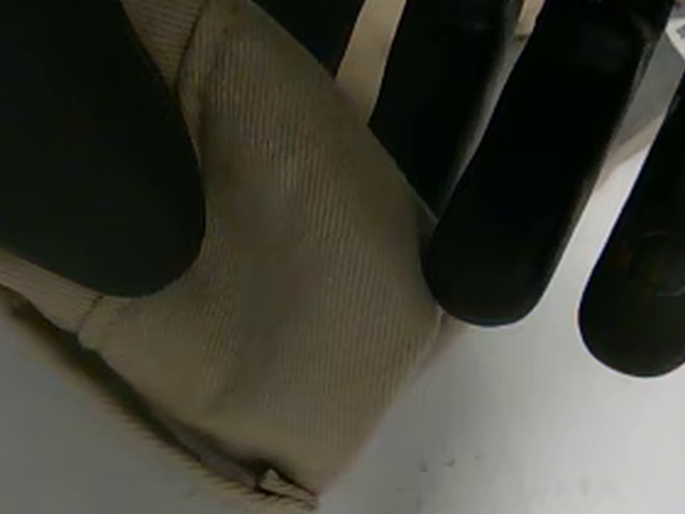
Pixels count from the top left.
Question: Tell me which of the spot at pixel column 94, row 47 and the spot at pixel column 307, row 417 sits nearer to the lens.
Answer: spot at pixel column 94, row 47

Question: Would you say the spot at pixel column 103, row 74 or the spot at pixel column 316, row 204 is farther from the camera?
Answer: spot at pixel column 316, row 204

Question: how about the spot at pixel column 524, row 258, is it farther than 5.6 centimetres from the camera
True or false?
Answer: True

